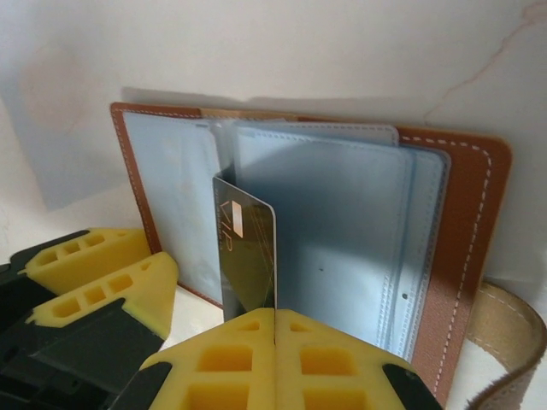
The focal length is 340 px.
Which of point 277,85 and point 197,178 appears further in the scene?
point 197,178

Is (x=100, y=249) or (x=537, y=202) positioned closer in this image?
(x=537, y=202)

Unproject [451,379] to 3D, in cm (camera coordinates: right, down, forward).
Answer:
(5.7, 5.5, 10.5)

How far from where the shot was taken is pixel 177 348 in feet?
0.224

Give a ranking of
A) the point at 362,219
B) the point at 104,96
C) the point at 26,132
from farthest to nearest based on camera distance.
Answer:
the point at 26,132, the point at 104,96, the point at 362,219

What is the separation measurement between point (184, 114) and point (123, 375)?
123 mm

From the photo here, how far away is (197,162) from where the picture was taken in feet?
0.437

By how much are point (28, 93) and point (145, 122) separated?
5.90 inches

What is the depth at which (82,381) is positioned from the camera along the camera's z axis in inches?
5.64

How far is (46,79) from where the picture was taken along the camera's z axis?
20.5cm

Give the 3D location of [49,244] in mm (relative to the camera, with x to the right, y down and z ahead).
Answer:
(-124, 22, 186)

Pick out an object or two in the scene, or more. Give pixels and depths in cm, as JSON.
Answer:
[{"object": "dark credit card", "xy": [248, 256], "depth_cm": 11.3}]

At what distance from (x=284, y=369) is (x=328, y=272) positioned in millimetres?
57

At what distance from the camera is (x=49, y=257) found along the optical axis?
0.592 feet

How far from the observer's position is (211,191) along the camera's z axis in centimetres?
13.5

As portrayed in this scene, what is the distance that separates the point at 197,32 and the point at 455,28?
0.086 metres

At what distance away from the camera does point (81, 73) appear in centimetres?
17.8

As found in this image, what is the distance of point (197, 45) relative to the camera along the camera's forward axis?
0.405 feet
